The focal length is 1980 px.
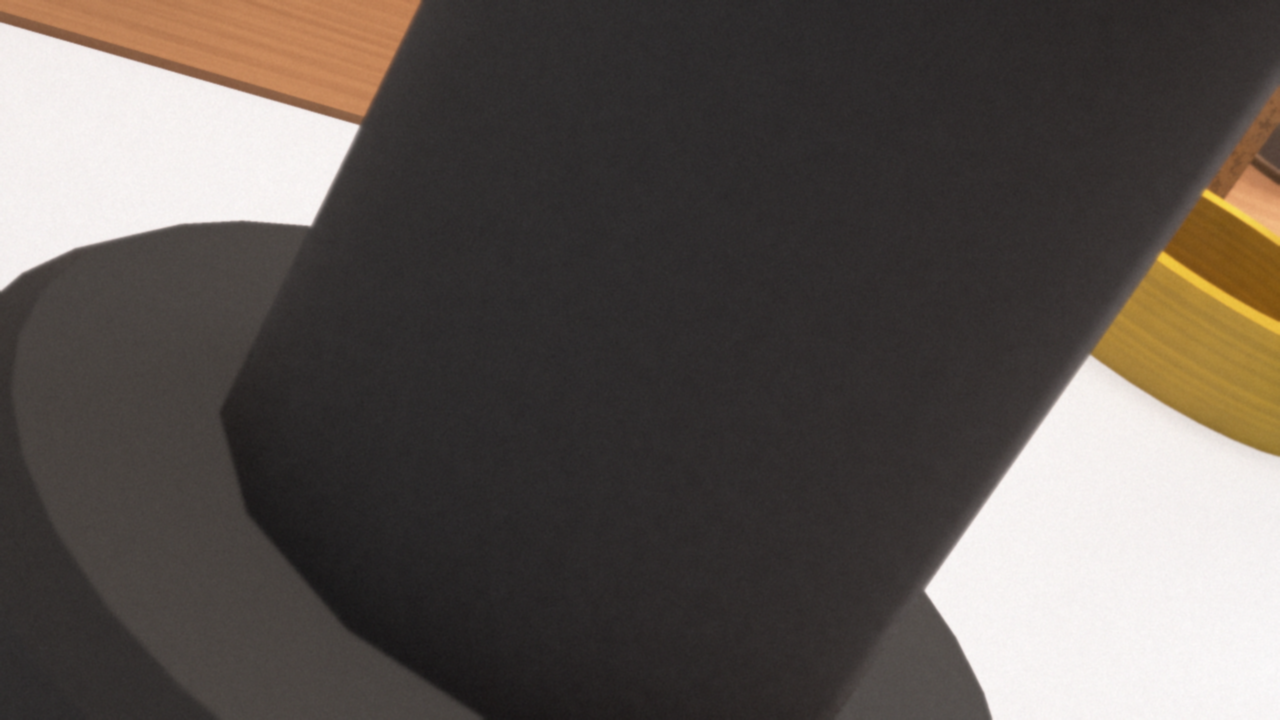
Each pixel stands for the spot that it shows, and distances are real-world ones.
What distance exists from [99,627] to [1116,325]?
301 mm

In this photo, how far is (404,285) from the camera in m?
0.138

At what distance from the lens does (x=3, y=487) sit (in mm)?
139

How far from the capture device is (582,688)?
14.1 centimetres

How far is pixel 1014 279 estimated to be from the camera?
0.426ft

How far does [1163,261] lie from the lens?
15.59 inches

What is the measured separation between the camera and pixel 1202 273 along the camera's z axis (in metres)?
0.474

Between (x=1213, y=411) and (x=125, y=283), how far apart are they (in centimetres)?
28.2

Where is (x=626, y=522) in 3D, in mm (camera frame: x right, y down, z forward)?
(-1, 11, 134)

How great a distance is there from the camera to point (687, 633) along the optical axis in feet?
0.459

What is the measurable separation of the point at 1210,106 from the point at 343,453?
0.211 feet

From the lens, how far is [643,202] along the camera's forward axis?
127 mm

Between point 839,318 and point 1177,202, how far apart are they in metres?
0.027

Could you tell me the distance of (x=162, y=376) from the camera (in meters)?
0.159

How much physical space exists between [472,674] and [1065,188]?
0.054 metres

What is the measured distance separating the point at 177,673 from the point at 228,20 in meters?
0.212

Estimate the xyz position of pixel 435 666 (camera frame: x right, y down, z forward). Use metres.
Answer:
(-0.015, 0.022, 0.142)

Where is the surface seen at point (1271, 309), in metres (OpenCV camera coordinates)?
(0.149, -0.012, 0.465)
